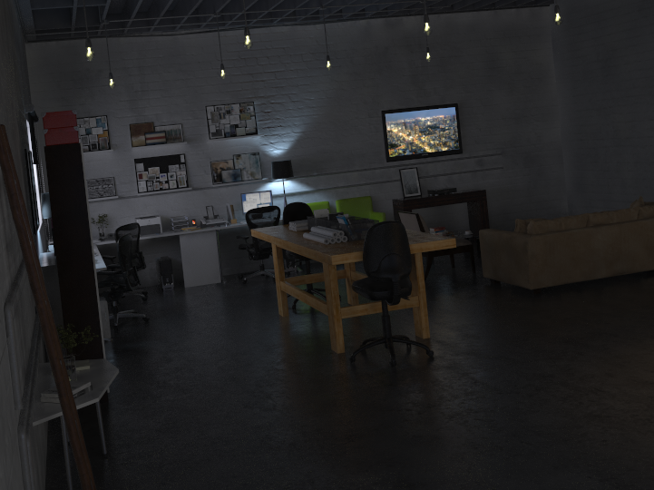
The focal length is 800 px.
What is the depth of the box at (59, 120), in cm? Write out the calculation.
Opposite edges: (42, 120), (76, 118)
Actual size ≈ 26.7 cm
Size in the image = √((76 − 42)² + (120 − 118)²) = 34 px
Depth = focal length × actual size ÷ size in the image = 800 × 26.7 ÷ 34 = 628.2 cm
